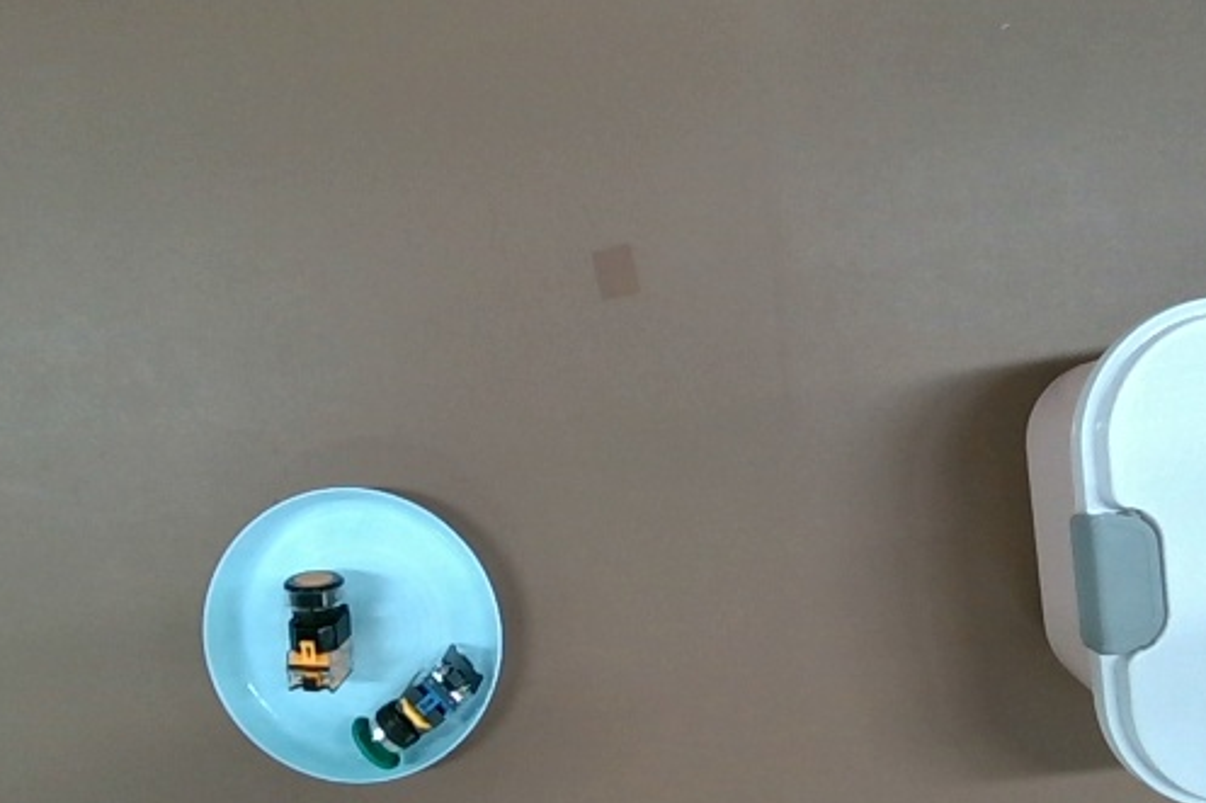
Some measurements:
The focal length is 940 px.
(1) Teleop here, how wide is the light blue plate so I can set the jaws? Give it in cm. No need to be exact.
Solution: 18
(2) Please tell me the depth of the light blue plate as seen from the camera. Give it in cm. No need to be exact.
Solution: 59
